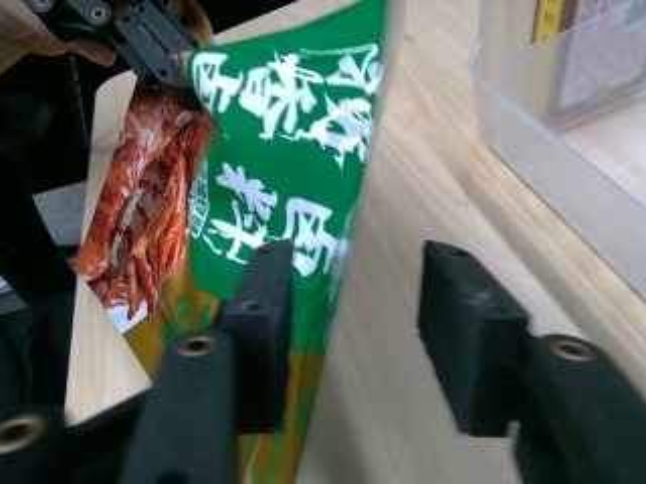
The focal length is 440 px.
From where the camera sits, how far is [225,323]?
0.236 feet

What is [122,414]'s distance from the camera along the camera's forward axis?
64mm

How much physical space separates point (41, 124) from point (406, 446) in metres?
0.391

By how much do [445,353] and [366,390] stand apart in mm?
113

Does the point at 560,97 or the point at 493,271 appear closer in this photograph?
the point at 493,271

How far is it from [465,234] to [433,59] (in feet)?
0.567

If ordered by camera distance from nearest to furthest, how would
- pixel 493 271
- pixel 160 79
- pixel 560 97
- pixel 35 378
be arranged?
pixel 160 79
pixel 493 271
pixel 560 97
pixel 35 378

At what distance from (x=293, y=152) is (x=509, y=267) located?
0.131 meters

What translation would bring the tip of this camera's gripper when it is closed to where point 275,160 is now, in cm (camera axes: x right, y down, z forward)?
(-2.1, -3.4, 2.4)

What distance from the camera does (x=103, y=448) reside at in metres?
0.063

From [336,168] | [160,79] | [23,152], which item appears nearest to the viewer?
[336,168]

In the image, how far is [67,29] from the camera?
0.574 ft

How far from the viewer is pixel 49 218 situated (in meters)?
1.389

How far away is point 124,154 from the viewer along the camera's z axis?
0.706 ft

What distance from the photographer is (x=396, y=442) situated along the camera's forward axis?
0.575 ft

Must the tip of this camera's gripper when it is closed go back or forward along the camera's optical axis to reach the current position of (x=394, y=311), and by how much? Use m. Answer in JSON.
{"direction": "forward", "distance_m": 0.099}

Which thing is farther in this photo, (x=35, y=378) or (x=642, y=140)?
(x=35, y=378)

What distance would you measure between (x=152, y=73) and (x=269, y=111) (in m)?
0.066

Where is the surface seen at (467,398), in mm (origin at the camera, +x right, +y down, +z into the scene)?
(25, 27, 77)

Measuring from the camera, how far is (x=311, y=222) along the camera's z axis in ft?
0.434

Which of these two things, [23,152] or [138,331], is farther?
[23,152]

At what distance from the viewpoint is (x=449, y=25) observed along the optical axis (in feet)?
1.178

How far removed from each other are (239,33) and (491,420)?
0.462m

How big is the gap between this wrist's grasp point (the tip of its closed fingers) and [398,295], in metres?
0.110

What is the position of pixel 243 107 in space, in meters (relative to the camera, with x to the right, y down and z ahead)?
(-0.025, -0.042, 0.138)

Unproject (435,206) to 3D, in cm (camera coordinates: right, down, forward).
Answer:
(6.2, -2.0, 24.6)

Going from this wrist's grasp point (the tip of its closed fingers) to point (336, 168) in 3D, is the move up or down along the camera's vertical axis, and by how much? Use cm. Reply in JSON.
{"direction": "up", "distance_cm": 3.0}
